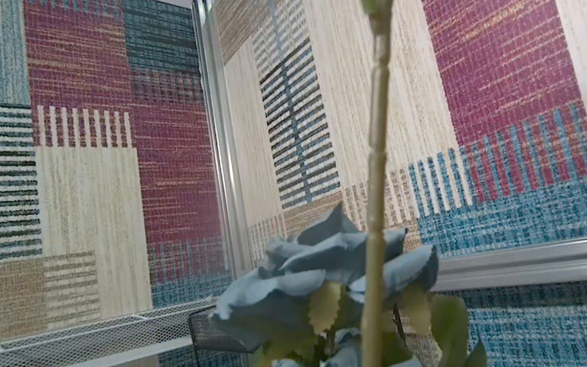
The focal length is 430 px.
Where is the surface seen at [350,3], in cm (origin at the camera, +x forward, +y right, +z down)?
(56.1, 7.8, -21.8)

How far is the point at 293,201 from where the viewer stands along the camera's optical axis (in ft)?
2.329

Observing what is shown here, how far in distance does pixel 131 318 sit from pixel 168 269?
0.334 feet

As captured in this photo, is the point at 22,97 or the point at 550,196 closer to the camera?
the point at 550,196

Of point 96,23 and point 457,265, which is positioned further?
point 96,23

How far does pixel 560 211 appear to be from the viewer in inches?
14.35

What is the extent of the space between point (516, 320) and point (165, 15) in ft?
2.608

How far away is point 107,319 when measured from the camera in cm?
69.8

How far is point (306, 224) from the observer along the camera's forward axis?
2.261ft

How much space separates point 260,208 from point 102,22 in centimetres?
40.4

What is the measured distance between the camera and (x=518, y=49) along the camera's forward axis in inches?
15.11

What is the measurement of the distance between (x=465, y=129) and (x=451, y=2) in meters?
0.125

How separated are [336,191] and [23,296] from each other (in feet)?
1.504

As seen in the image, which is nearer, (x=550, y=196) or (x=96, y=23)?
(x=550, y=196)

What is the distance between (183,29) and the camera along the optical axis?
0.906 meters

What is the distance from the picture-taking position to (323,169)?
640 millimetres

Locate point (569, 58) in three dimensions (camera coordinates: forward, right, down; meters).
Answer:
(0.347, 0.242, -0.103)

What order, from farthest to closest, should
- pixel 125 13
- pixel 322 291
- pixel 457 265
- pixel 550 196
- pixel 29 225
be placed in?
1. pixel 125 13
2. pixel 29 225
3. pixel 457 265
4. pixel 550 196
5. pixel 322 291

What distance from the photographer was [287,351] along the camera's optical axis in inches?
6.80

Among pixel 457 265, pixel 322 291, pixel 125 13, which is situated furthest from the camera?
pixel 125 13

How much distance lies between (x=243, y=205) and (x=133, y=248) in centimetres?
19.3

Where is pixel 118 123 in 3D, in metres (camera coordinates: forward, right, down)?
(0.800, -0.286, -0.094)

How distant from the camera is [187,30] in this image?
90.9 cm
